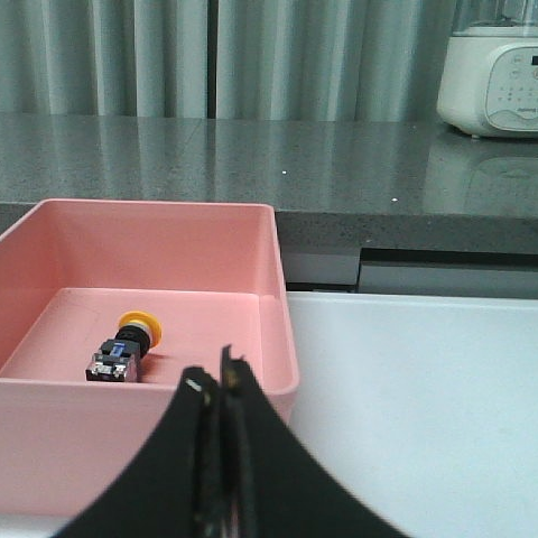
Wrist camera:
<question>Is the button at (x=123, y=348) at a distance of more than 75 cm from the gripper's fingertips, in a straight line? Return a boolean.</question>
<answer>false</answer>
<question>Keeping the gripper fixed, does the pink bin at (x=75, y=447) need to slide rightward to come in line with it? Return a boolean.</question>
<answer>true</answer>
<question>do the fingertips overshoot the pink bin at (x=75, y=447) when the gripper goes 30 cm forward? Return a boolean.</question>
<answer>true</answer>
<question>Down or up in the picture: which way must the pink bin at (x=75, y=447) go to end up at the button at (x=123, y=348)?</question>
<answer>up</answer>
